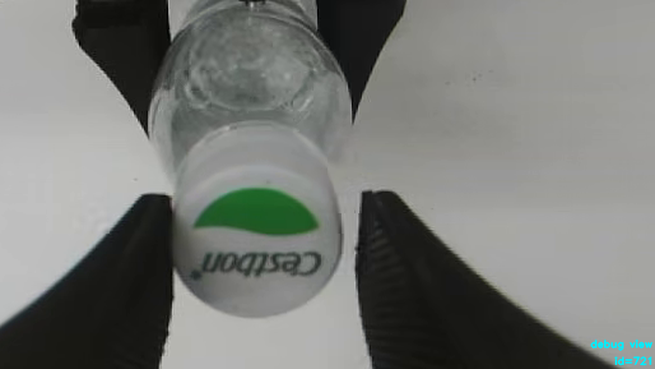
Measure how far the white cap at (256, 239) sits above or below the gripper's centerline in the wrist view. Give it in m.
0.006 metres up.
